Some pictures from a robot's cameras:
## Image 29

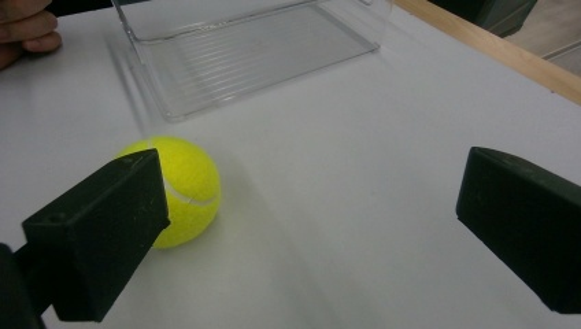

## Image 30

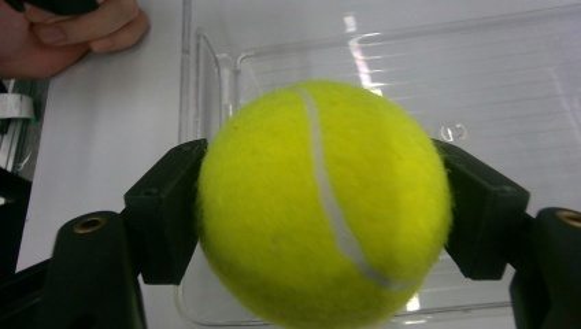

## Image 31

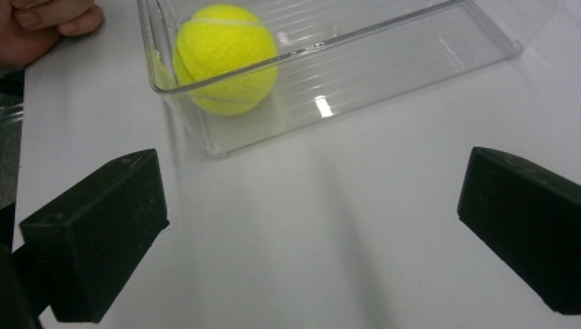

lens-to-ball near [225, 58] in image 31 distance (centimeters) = 16.8
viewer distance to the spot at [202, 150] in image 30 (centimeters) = 9.4
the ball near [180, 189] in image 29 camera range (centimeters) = 15.7
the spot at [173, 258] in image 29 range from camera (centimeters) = 19.0
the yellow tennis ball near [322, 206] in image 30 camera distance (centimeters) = 6.3
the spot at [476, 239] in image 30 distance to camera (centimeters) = 7.3
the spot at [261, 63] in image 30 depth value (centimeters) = 20.2
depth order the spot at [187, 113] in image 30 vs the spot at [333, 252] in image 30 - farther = spot at [187, 113] in image 30
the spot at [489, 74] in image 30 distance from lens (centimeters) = 18.4
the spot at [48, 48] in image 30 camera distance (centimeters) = 19.1
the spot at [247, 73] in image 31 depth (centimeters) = 14.6
